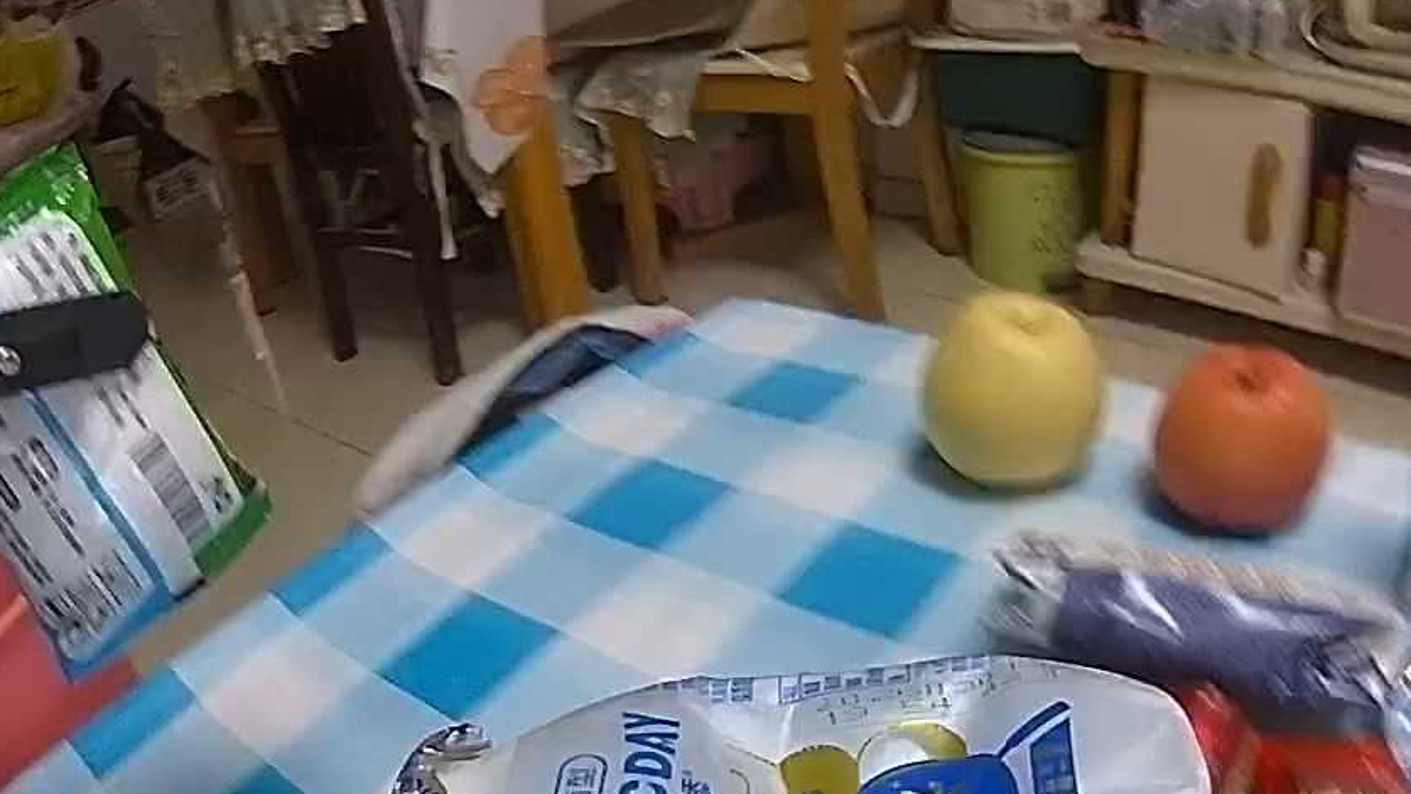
### If we want the red apple at (1239, 451) and the yellow apple at (1015, 374) less likely to touch, which way should the yellow apple at (1015, 374) be nudged sideways in the picture, left or right?
Options: right | left
left

### Which vertical line of a 3x3 composition grid lies farther from the red apple at (1239, 451): right or left?
Options: left | right
left

